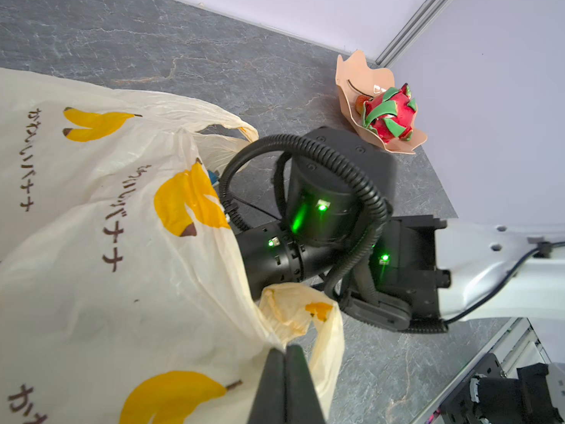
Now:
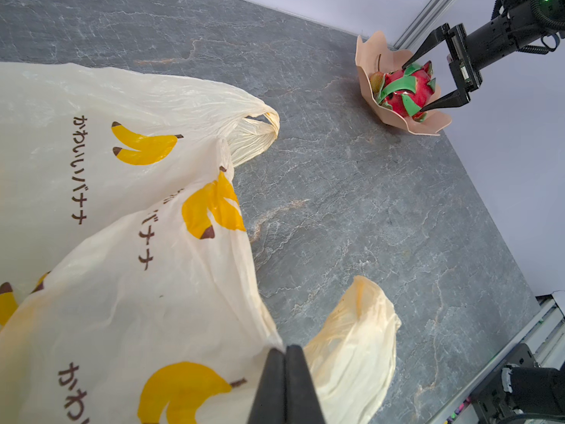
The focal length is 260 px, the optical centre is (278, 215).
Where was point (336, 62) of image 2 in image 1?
[318, 79]
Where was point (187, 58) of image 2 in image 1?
[167, 77]
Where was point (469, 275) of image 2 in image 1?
hidden
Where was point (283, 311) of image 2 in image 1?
hidden
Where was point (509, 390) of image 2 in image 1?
[476, 400]
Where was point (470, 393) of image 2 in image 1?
[439, 404]
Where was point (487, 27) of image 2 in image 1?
moved
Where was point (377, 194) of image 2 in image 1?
hidden
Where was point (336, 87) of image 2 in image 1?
[317, 104]
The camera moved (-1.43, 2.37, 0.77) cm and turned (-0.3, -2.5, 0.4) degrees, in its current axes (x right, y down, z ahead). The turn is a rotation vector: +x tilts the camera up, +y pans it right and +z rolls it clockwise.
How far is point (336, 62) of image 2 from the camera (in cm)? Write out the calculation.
Same point in image 1: (318, 79)
Lens distortion: small, but non-square pixels can throw off triangulation
Depth by eye: about 57.1 cm
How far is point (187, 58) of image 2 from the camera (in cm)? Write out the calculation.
Same point in image 1: (167, 77)
Lens distortion: small, but non-square pixels can throw off triangulation
Depth by eye: about 38.4 cm
